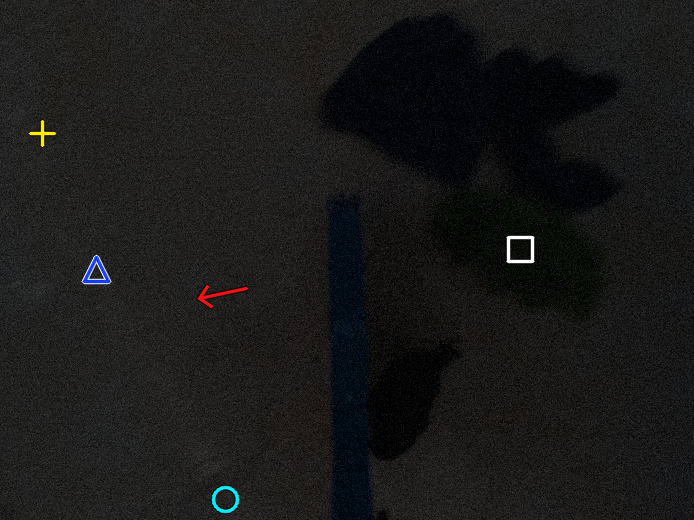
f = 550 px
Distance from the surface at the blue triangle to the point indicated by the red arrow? 0.041 metres
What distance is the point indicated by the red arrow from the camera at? 0.201 metres
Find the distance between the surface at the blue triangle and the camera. 0.197 metres
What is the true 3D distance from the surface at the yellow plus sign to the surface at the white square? 0.184 metres
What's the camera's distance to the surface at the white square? 0.197 metres
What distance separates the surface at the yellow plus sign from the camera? 0.191 metres
